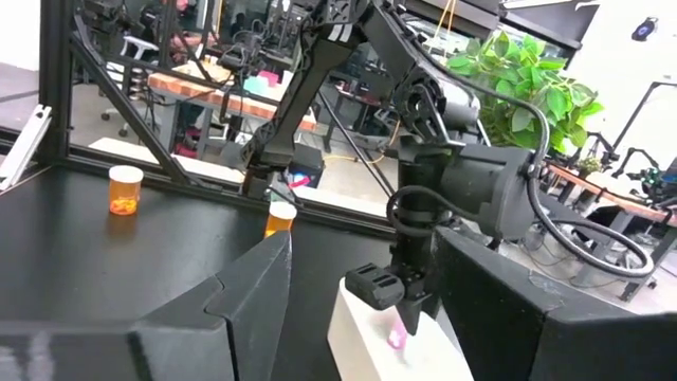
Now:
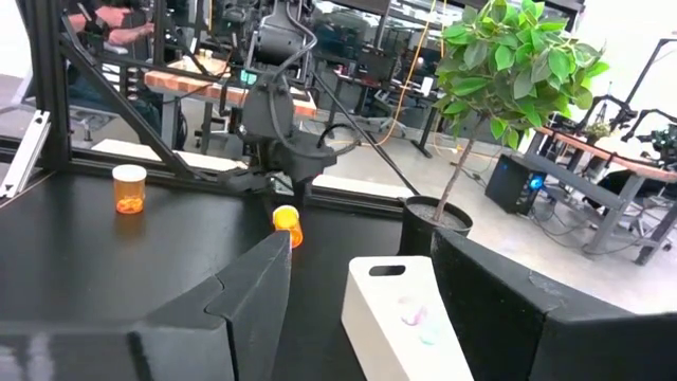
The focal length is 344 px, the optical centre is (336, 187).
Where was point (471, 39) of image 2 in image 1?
[473, 71]
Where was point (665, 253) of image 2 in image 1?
[650, 291]
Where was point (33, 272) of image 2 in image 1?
[18, 268]
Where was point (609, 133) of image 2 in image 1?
[600, 169]
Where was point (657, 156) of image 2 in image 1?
[645, 194]
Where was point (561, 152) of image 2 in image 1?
[553, 184]
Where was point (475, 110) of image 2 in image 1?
hidden
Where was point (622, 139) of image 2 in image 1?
[613, 175]
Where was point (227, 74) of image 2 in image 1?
[231, 82]
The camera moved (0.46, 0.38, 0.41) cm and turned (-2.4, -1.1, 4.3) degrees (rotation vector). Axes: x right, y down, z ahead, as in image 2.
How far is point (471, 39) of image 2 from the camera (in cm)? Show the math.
Match in image 1: (473, 71)
Lens distortion: small
Corrected for the turn = (473, 71) rotated by (2.4, 1.1, -4.3) degrees = (473, 43)
Disparity in y = 43 − 39 = 4 px, too small to triangulate
Depth by eye ≈ 42.9 cm
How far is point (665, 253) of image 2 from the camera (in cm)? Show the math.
Match in image 1: (650, 291)
Lens distortion: small
Corrected for the turn = (650, 291) rotated by (2.4, 1.1, -4.3) degrees = (665, 253)
Disparity in x = 665 − 665 = 0 px, too small to triangulate
Depth by eye ≈ 303.4 cm
